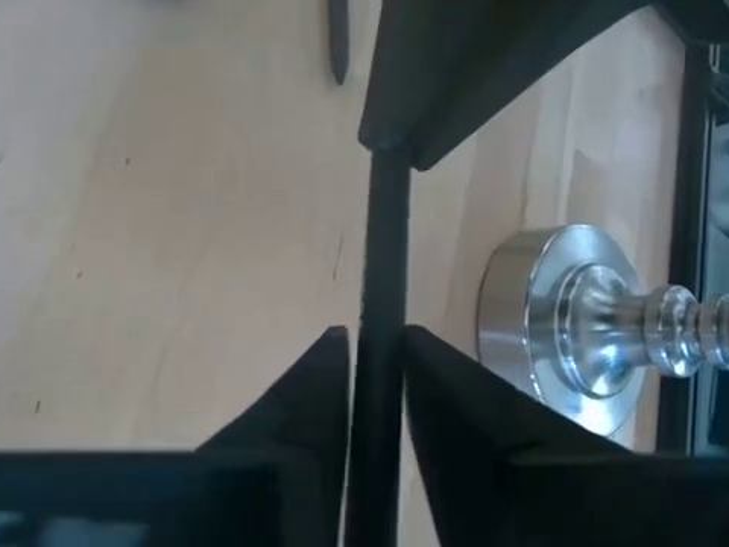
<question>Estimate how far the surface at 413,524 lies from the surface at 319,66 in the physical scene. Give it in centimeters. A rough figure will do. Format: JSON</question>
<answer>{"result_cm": 23}</answer>
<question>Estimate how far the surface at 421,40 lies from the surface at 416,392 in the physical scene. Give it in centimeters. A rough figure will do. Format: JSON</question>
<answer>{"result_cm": 7}</answer>
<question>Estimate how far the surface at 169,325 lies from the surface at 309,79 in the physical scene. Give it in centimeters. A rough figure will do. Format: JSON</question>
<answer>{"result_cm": 13}</answer>
